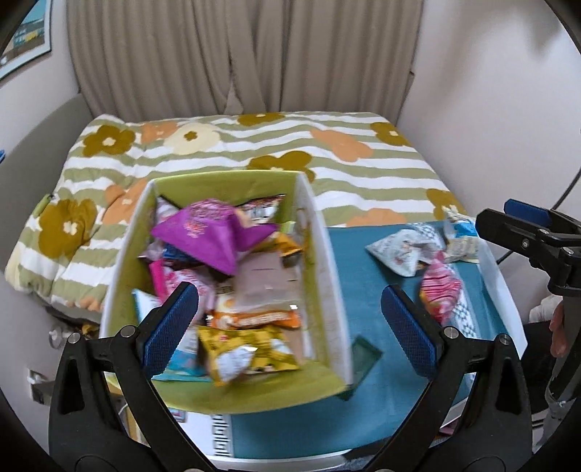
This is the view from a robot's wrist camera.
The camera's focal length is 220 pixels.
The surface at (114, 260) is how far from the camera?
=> 533 millimetres
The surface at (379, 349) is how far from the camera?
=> 290 millimetres
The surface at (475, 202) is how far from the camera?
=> 834 millimetres
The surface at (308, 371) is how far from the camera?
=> 226 millimetres
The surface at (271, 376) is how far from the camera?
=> 232 millimetres
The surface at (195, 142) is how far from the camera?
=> 934 millimetres
